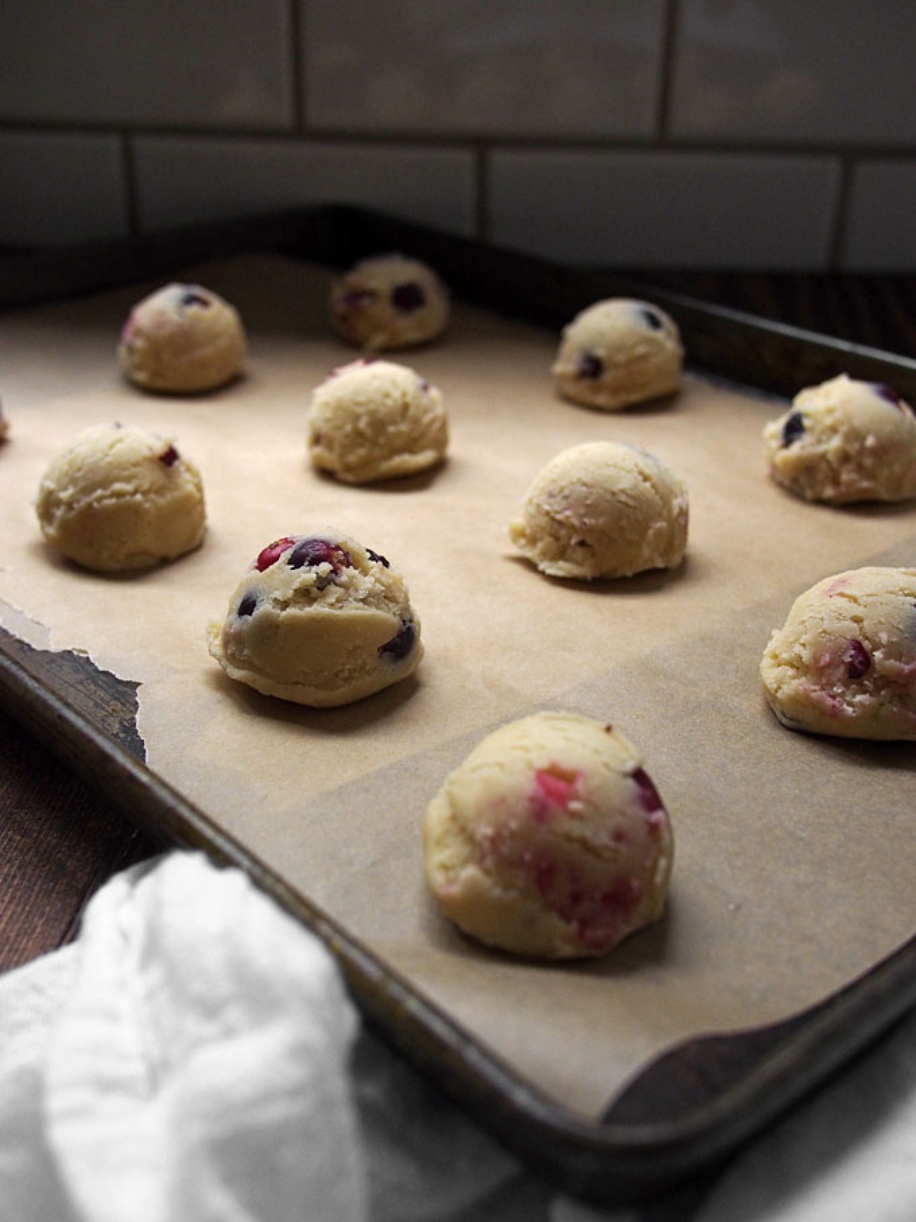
The spot at column 142, row 461 or the spot at column 632, row 791, which one's closer? Reply in plain English.
Answer: For the spot at column 632, row 791 versus the spot at column 142, row 461, closer to the camera is the spot at column 632, row 791.
The raw cookie dough @ column 550, row 840 or the spot at column 116, row 616, which one's closer? Reply in plain English.
Answer: For the spot at column 116, row 616 versus the raw cookie dough @ column 550, row 840, closer to the camera is the raw cookie dough @ column 550, row 840.
In the actual world, the spot at column 632, row 791 is how far from the raw cookie dough @ column 550, row 840 in millimeters? Reply in plain English.
Answer: Measured point to point, the spot at column 632, row 791 and the raw cookie dough @ column 550, row 840 are 21 mm apart.
i need the depth for the spot at column 112, row 1015
(Unit: millimeters) Reply in plain English.
Answer: Looking through the camera, the spot at column 112, row 1015 is about 381 mm away.
Estimate, in the real 3D scene, the distance from the spot at column 112, row 1015 to the spot at column 142, row 461. (Unit: millimeters) Reply in plain English.
Answer: The real-world distance between the spot at column 112, row 1015 and the spot at column 142, row 461 is approximately 185 mm.
